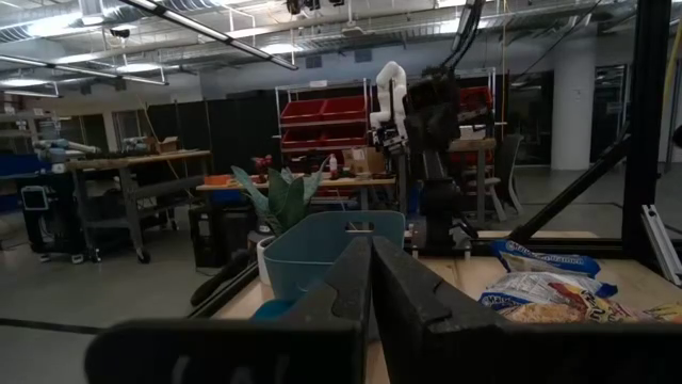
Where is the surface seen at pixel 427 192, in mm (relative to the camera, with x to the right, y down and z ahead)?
(164, -6, 674)

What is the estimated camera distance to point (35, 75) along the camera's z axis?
450.7 centimetres

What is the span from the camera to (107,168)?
2.851m

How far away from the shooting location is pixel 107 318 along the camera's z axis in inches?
82.61

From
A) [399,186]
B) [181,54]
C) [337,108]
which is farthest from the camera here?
[181,54]

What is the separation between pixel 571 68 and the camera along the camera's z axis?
13.241 ft

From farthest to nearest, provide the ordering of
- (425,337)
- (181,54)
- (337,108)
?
(181,54), (337,108), (425,337)

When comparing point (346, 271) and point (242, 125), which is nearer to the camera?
point (346, 271)

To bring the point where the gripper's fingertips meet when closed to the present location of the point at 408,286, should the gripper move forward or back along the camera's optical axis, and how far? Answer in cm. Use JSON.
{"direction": "back", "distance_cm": 3.8}

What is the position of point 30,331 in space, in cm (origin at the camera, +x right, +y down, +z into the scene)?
(-187.1, 81.0, 204.3)

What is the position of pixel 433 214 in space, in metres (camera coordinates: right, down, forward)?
(0.179, 0.039, 0.688)

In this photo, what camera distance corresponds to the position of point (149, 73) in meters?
4.744

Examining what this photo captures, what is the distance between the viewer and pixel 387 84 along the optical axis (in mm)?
2269

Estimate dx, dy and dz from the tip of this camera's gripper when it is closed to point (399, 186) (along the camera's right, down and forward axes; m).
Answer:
(0.333, -0.077, 2.028)

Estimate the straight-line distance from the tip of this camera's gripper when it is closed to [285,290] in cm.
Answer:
35.4

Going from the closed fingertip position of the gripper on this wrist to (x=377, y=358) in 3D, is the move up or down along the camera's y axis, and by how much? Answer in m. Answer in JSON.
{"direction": "down", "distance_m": 0.181}

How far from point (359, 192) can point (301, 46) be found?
3060 millimetres

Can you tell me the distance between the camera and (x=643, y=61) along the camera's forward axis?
0.550m

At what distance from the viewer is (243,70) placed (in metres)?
4.804

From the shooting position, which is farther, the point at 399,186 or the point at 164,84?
the point at 164,84

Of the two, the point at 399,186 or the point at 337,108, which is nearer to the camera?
the point at 399,186

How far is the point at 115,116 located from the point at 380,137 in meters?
3.464

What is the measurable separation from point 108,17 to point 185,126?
4.116 ft

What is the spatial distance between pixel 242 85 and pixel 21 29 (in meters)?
2.327

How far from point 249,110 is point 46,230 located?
219.4 cm

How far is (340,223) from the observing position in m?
0.603

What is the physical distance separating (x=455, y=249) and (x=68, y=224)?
361.3 cm
